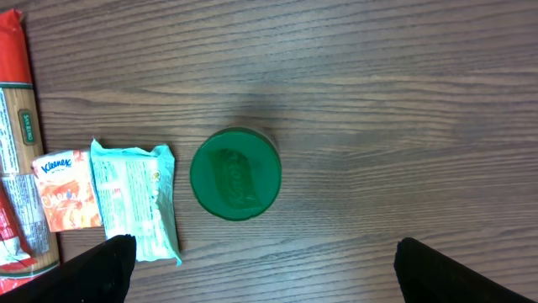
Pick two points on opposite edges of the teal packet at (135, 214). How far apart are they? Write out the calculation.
Physical size ~ 11.5 cm
Opposite edges: (131, 148), (139, 260)
Size in the image = sqrt((139 - 131)**2 + (260 - 148)**2) = 112 px
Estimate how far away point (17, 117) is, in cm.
24.6
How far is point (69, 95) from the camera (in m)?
0.266
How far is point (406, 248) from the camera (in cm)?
8.8
